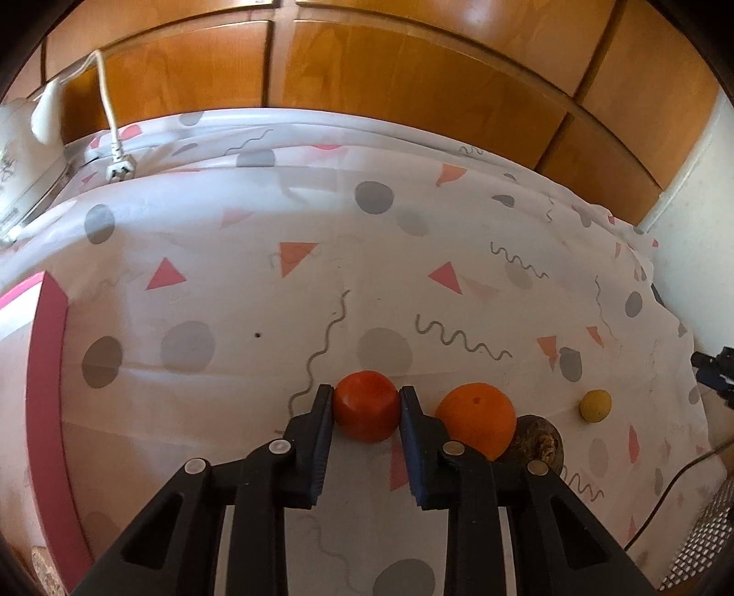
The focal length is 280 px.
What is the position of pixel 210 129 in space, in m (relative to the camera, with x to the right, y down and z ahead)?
(-0.171, -0.212, 0.226)

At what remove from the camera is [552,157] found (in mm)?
305

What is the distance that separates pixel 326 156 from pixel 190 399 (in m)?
0.190

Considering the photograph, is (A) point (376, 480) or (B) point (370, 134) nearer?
(A) point (376, 480)

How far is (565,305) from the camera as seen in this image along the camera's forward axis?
8.36 inches

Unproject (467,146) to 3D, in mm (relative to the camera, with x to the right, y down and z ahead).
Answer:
(133, -223, 295)

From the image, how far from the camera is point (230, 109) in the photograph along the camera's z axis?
0.736 ft

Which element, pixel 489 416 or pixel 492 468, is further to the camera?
pixel 489 416

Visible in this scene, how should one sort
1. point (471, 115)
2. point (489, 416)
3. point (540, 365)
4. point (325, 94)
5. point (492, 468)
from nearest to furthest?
point (492, 468) → point (489, 416) → point (540, 365) → point (325, 94) → point (471, 115)

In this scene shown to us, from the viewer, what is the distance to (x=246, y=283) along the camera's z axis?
15.2 centimetres

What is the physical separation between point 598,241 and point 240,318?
0.414 metres

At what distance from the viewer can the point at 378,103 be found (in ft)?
0.847

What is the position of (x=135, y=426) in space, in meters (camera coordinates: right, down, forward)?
(-0.108, 0.050, 0.093)

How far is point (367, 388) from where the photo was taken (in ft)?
0.355

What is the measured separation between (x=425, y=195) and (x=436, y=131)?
15.7 cm

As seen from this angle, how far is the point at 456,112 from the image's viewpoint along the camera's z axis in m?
0.265

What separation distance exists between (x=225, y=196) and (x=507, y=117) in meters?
0.350

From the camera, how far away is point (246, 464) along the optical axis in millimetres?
64

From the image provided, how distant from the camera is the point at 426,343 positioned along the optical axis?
158mm

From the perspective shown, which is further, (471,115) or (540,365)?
(471,115)

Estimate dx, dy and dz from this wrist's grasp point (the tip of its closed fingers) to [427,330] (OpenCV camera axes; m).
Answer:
(0.037, -0.028, 0.033)

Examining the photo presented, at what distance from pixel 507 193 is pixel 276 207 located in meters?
0.220

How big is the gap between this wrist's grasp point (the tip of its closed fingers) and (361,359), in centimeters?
1.9

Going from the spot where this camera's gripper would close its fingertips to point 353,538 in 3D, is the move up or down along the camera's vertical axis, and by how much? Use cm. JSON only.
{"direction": "down", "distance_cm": 5.9}

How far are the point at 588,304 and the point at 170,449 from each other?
350mm

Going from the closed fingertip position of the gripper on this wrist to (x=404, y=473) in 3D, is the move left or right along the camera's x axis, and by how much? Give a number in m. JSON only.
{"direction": "right", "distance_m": 0.019}

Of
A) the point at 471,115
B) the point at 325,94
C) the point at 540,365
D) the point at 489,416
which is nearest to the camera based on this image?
the point at 489,416
